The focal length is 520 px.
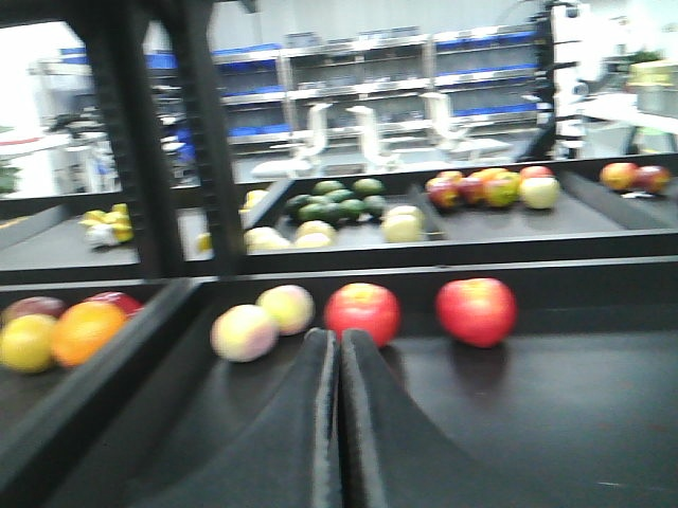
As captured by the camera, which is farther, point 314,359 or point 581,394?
point 581,394

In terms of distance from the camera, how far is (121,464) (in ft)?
1.801

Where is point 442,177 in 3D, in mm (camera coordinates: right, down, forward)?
(300, -174, 1481)

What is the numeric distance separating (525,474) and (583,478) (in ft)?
0.161

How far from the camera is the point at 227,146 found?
86.6cm

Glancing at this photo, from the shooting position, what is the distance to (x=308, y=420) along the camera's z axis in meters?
0.079

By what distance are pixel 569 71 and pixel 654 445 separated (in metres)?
1.999

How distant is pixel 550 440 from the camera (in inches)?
20.74

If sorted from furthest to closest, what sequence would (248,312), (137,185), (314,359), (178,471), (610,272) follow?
(137,185), (610,272), (248,312), (178,471), (314,359)

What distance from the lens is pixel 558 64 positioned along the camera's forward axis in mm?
2178

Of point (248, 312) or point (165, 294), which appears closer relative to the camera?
point (248, 312)

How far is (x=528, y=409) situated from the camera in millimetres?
578

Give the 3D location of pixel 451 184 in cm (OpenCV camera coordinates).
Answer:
(30.9, -14.4, 139.8)

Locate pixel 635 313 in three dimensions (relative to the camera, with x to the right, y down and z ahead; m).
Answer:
(0.434, 0.109, 0.766)

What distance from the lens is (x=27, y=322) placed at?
748 mm

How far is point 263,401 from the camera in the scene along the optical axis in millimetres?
639

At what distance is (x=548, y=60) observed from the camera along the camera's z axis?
226.3 cm

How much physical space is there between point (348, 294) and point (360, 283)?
106mm

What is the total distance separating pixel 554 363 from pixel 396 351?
20.1 cm

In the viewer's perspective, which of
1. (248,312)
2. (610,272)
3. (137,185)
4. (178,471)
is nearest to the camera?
(178,471)

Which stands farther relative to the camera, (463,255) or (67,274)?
(67,274)

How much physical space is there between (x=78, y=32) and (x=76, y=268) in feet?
1.459

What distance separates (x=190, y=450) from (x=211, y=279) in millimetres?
350
